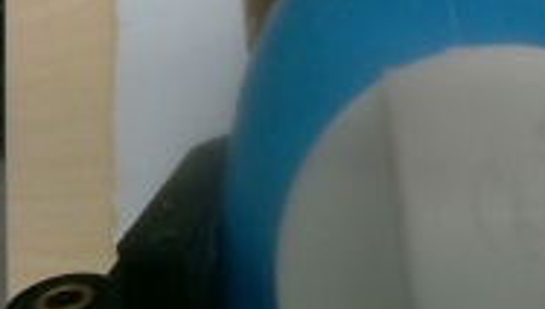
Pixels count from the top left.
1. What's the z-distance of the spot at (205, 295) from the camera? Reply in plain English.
The estimated depth of the spot at (205, 295) from the camera is 79mm.
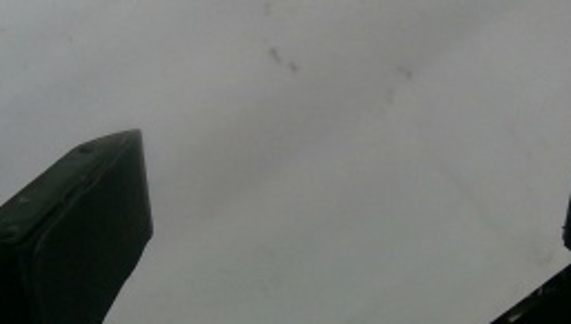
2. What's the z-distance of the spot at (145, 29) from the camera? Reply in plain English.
The estimated depth of the spot at (145, 29) from the camera is 207mm.
